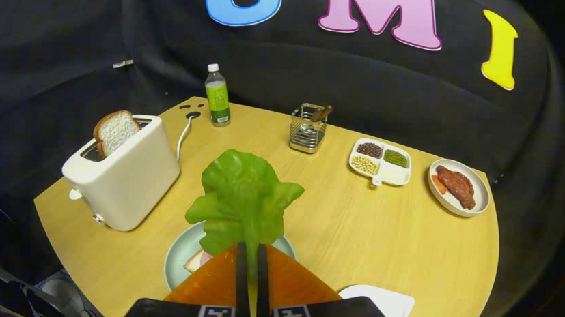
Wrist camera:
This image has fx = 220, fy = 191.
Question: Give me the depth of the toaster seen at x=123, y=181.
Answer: 0.293 meters.

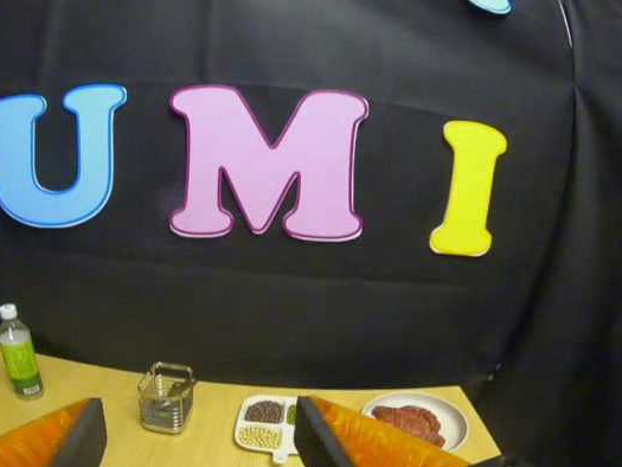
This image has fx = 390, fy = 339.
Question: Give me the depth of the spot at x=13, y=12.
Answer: 0.531 meters.

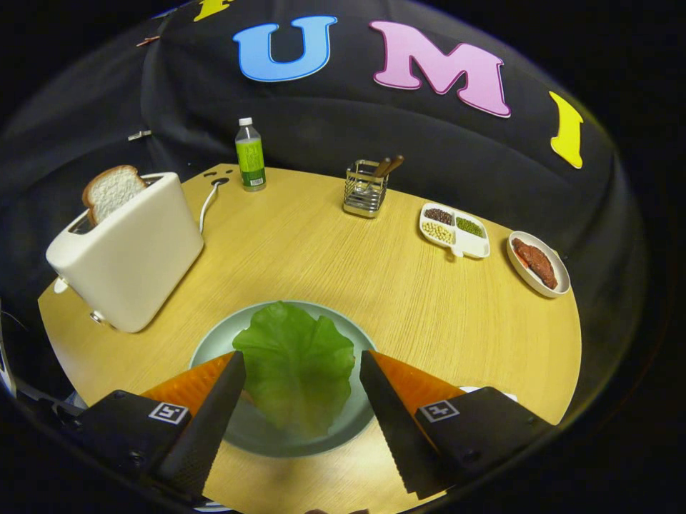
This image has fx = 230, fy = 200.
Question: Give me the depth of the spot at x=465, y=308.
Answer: 0.315 meters.

